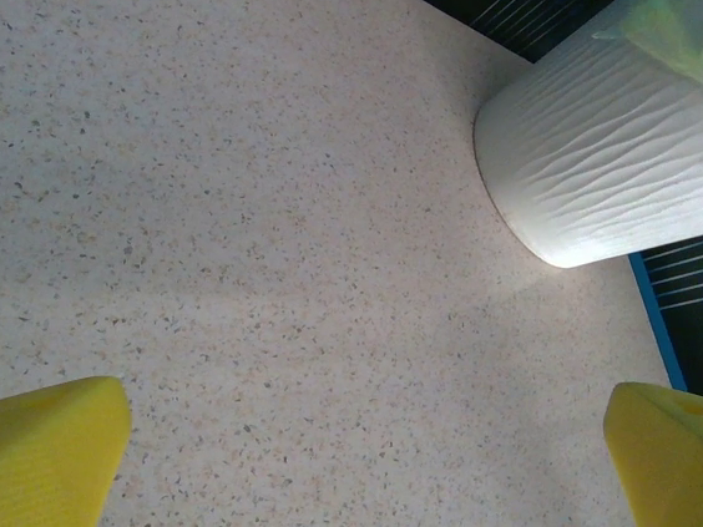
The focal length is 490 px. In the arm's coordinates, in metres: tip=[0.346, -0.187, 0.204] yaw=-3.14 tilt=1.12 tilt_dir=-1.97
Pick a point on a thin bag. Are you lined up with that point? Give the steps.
Thin bag: pixel (696, 4)
Spot straight below the gripper: (111, 454)
Gap right in the picture ~ 0.253 m
Gap up in the picture ~ 0.285 m
Picture right, in the arm's axes = (cos(yaw), sin(yaw)) = (cos(-3.14), sin(-3.14)) = (-1.000, -0.002)
Picture up, in the arm's axes = (-sin(yaw), cos(yaw)) = (0.002, -1.000)
Move = gap right * picture right + gap up * picture up = 0.253 * (-1.000, -0.002) + 0.285 * (0.002, -1.000) = (-0.252, -0.286) m
Goal = tip + move = (0.346, -0.187) + (-0.252, -0.286) = (0.094, -0.473) m
Distance to move = sqrt((-0.252)**2 + (-0.286)**2) = 0.381 m
Lined up (within 0.02 m)? 0.381 >= 0.02, so no
